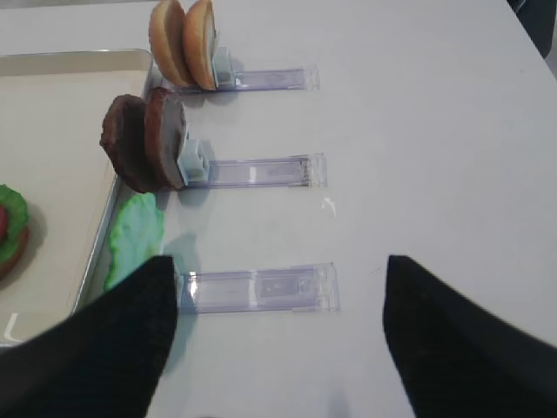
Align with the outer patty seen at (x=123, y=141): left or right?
left
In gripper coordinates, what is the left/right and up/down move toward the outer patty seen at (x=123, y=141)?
13.0 cm left / 2.2 cm down
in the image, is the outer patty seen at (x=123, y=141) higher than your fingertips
yes
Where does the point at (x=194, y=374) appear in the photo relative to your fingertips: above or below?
below
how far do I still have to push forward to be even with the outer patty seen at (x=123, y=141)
approximately 24.5 cm
